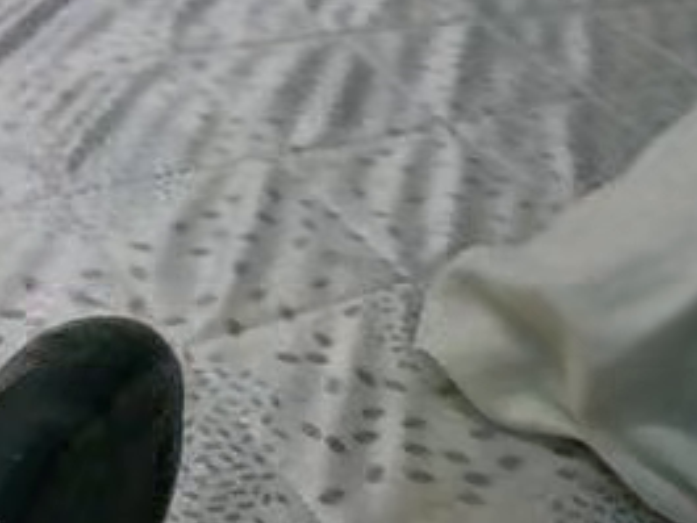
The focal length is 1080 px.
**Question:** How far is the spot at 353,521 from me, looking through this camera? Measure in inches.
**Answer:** ~12.5 in.

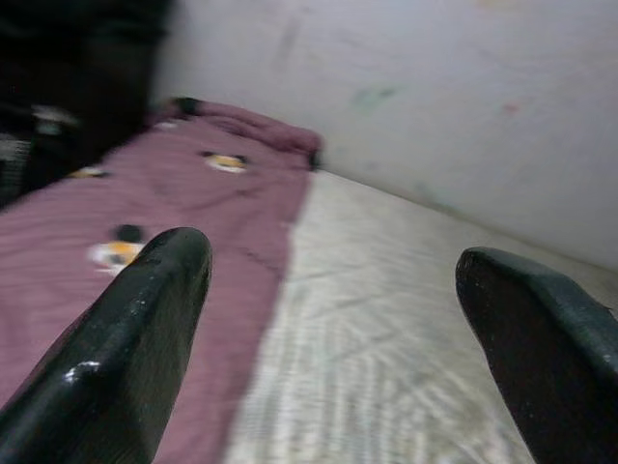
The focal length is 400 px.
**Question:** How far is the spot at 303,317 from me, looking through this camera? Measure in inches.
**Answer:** ~26.2 in.

